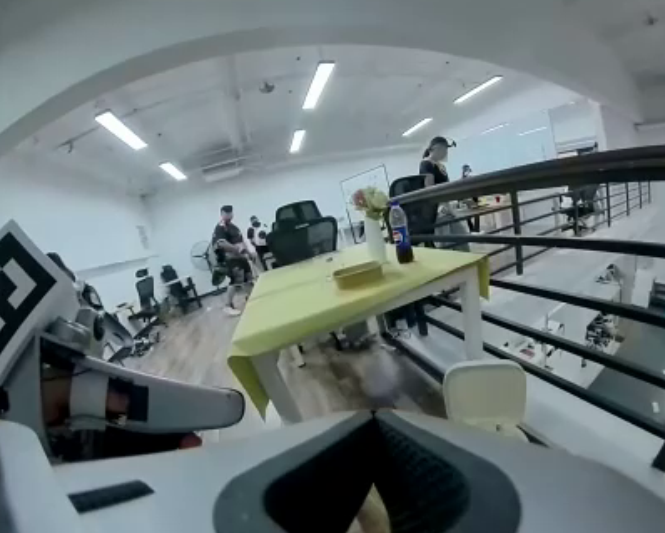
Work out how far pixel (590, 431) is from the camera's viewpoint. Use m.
0.495 m

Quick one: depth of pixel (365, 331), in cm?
198.7 cm

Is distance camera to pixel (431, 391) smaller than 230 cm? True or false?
true

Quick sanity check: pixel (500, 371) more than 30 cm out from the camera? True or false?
true

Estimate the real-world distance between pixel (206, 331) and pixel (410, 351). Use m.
3.123 m

